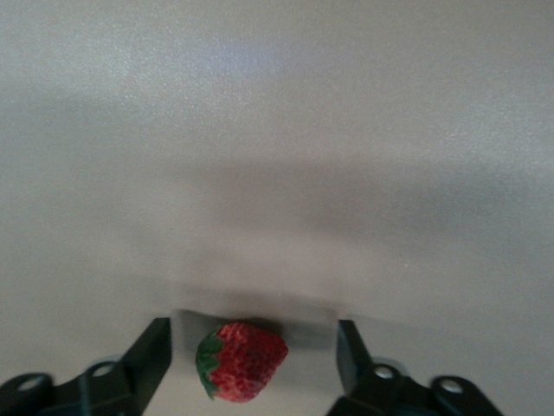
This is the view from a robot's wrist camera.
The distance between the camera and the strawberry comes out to 14 cm.
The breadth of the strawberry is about 3 cm.
